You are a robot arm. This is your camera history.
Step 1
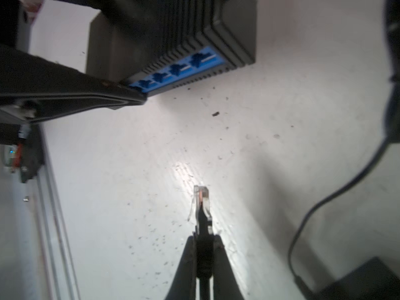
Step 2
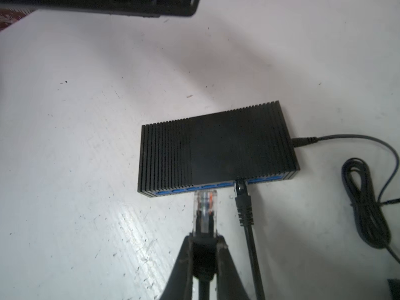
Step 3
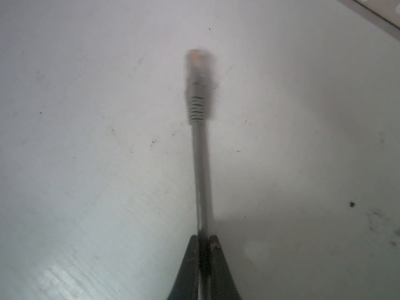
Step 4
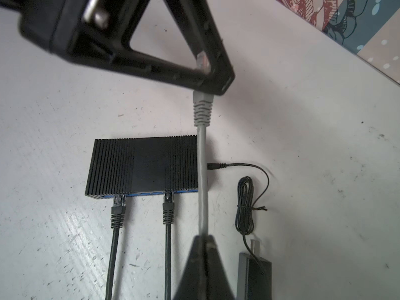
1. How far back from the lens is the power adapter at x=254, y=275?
The depth is 161 millimetres.
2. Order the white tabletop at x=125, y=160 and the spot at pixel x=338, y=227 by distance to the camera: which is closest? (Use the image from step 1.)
The spot at pixel x=338, y=227 is in front.
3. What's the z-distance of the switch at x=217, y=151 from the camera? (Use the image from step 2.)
153 millimetres.
